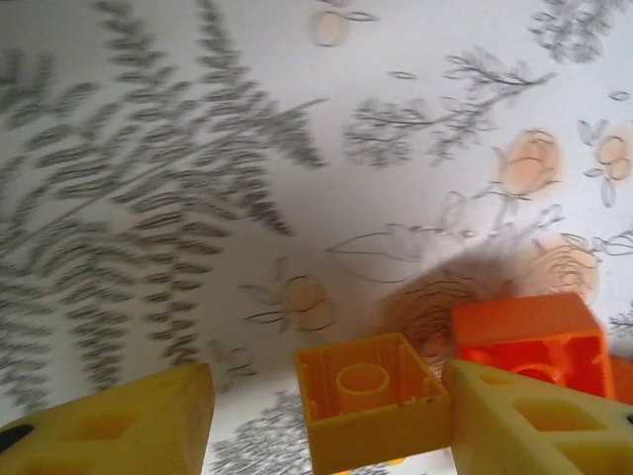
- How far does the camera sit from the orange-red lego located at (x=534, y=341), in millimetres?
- The orange-red lego located at (x=534, y=341) sits about 96 mm away.
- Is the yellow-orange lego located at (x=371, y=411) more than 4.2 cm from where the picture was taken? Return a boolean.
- True
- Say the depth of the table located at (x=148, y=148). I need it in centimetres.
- Looks like 9.1 cm.
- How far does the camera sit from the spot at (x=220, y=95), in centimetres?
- Roughly 9.1 cm.
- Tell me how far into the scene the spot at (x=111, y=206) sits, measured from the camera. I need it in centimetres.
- Its depth is about 9.2 cm.
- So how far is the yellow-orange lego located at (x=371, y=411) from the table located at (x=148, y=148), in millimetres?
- 78 mm or so.
